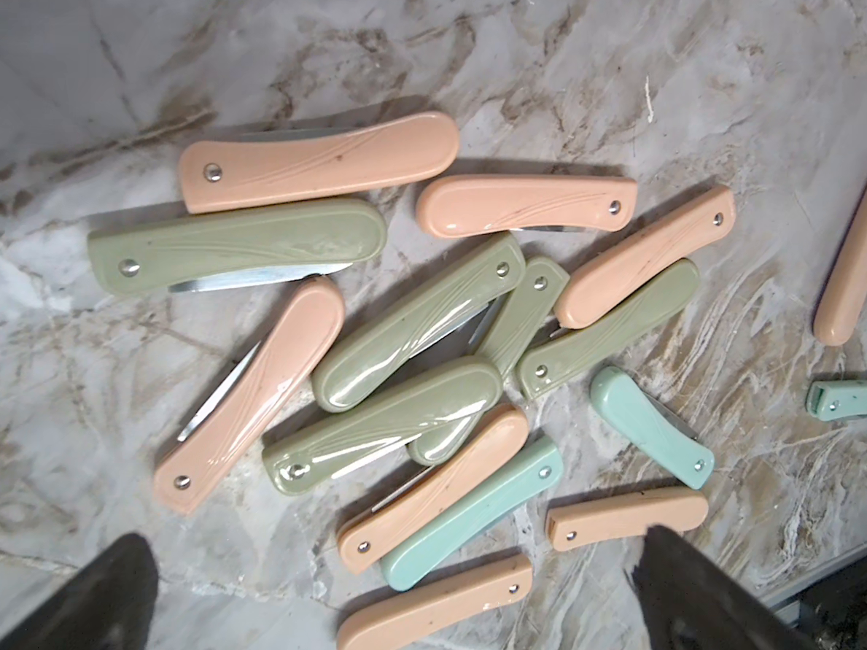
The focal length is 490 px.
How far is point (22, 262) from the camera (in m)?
0.159
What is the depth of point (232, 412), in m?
0.178
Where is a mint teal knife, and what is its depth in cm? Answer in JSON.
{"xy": [533, 470], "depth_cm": 22.7}
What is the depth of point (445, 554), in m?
0.223
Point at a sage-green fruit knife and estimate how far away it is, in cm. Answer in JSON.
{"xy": [266, 245], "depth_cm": 17.0}
